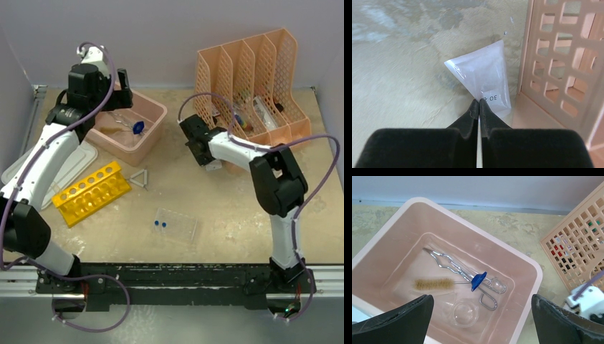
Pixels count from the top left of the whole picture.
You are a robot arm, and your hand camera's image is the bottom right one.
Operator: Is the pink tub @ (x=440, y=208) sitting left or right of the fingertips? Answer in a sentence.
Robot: Compared with the jaws, the pink tub @ (x=440, y=208) is off to the left.
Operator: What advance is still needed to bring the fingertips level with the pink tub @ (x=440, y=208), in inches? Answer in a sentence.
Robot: The approach-axis offset between the TCP and the pink tub @ (x=440, y=208) is 8.5 in.
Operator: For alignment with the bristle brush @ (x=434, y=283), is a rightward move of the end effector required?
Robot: No.
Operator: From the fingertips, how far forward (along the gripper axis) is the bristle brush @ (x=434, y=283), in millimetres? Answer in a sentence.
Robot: Counting only the direction the gripper points, the bristle brush @ (x=434, y=283) is ahead of the jaw tips by 166 mm.
